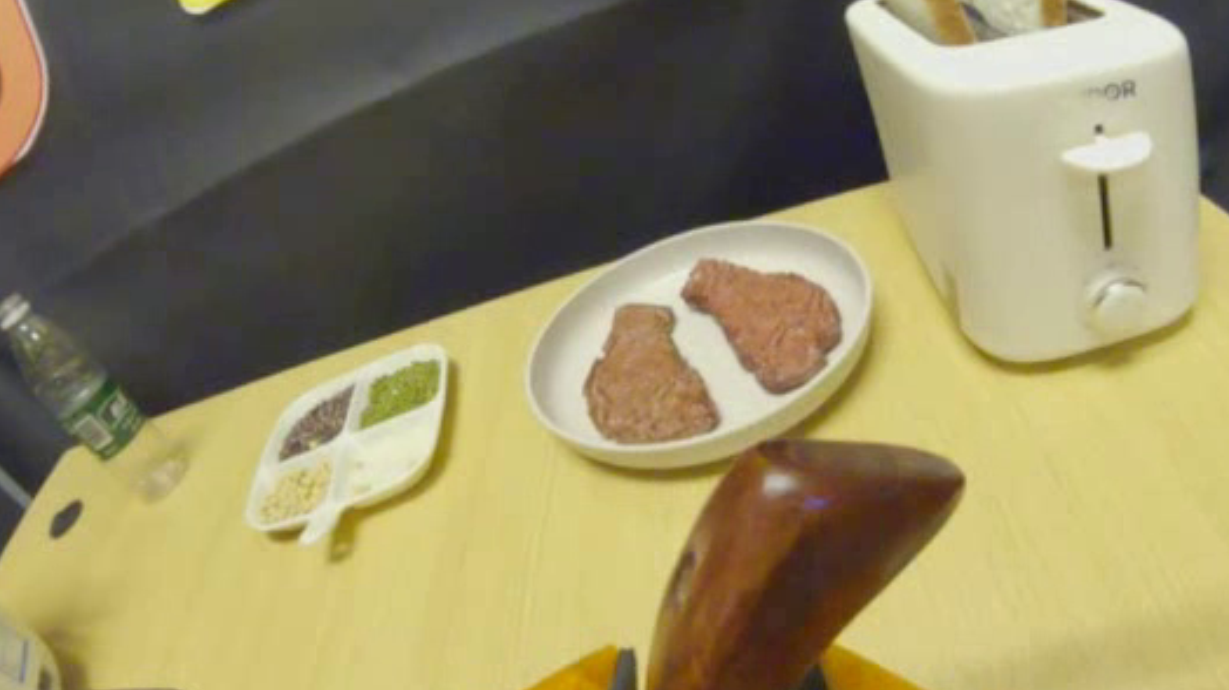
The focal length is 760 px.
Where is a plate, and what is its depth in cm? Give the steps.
Position in the image: (779, 247)
Opposite edges: (536, 414), (868, 276)
Size in pixels = sqrt((868 - 536)**2 + (414 - 276)**2) = 360 px
Real size ~ 20.5 cm
Distance from the camera = focal length * real size / size in pixels = 760 * 20.5 / 360 = 43.3 cm
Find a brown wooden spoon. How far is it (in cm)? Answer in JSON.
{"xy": [822, 512], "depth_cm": 9.2}
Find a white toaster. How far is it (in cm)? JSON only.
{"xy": [1040, 141], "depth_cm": 25.4}
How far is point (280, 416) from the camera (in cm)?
52.7
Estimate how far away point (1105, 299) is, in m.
0.29
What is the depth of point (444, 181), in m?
0.62
